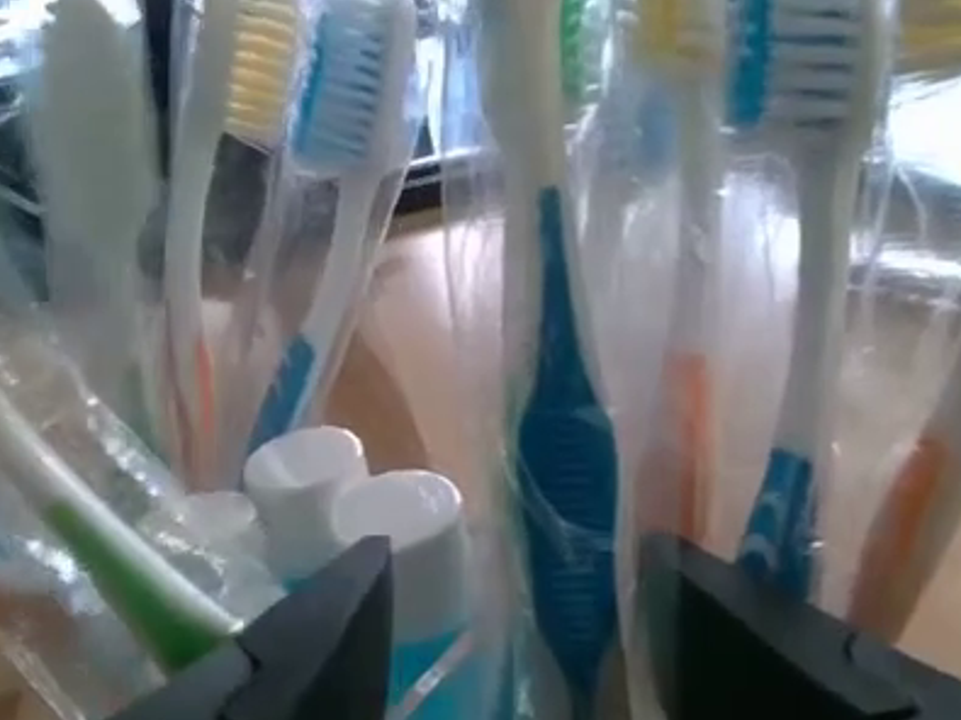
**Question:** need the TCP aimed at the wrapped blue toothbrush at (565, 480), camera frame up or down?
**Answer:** up

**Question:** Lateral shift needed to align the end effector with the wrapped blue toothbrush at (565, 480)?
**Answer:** right 3 millimeters

